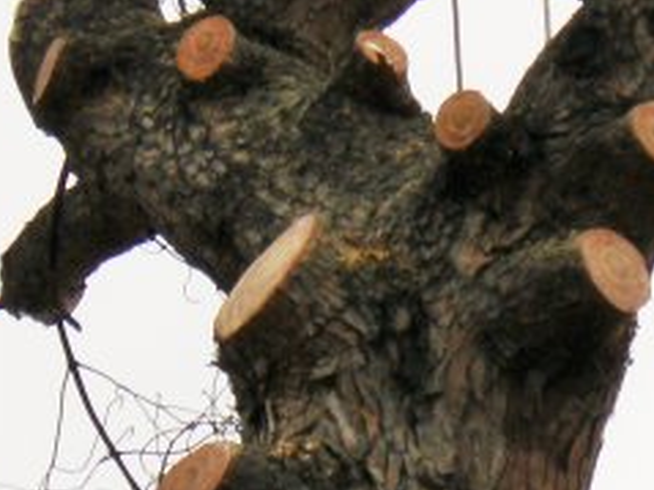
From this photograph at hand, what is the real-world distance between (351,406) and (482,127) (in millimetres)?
835

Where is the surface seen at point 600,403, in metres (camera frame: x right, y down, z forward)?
(0.59, 0.34, 14.55)

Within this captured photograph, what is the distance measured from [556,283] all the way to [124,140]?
2.56m

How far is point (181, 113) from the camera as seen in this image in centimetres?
1623

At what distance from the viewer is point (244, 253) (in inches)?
609

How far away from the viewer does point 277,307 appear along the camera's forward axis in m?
14.4

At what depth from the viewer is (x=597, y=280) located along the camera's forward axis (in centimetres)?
1403

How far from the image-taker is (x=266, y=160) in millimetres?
15752

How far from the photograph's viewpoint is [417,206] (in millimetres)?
14992

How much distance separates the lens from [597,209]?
47.7 feet

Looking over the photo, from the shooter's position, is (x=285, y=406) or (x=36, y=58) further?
(x=36, y=58)

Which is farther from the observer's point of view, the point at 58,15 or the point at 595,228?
the point at 58,15

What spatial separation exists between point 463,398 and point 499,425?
0.10 meters

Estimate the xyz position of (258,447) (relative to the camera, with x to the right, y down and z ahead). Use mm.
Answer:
(-145, 428, 14185)

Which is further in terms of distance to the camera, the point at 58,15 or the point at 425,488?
the point at 58,15

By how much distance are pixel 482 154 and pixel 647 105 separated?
0.51 m

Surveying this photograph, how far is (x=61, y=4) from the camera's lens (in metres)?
17.5

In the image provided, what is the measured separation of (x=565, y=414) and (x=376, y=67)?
1820 millimetres

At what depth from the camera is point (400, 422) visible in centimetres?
1411

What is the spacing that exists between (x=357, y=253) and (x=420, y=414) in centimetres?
76

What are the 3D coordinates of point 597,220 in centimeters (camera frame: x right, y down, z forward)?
(59, -5, 1455)
